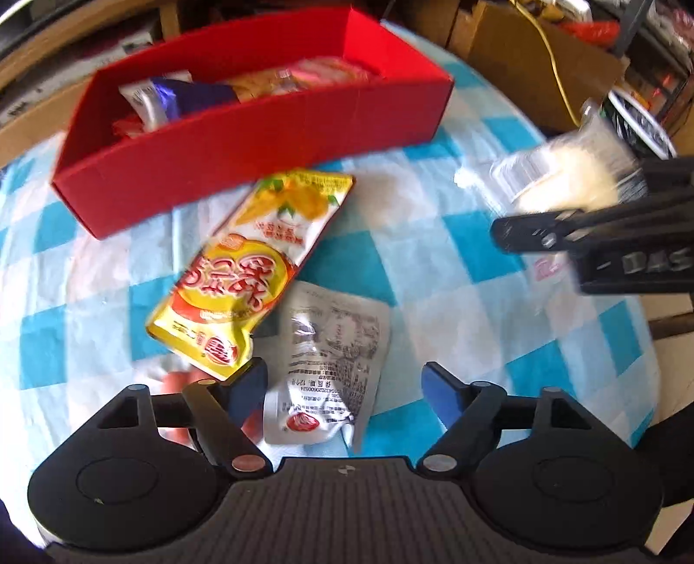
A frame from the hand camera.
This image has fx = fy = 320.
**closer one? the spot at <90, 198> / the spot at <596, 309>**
the spot at <90, 198>

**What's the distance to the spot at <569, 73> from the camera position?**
39.6 cm

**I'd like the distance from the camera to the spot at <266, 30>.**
24.5 cm

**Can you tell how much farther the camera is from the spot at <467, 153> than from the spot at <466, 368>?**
7.4 cm

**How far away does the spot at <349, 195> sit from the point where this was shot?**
22.2 cm

